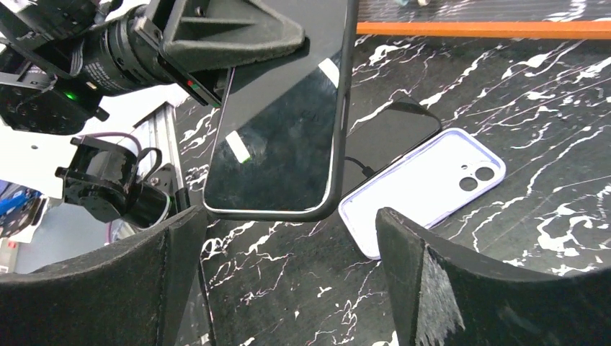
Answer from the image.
With respect to the fingers, the slim phone at pixel [403, 126] is located on the right.
Only counting the approach direction, the slim phone at pixel [403, 126] is forward of the fingertip plane by 0.187 m.
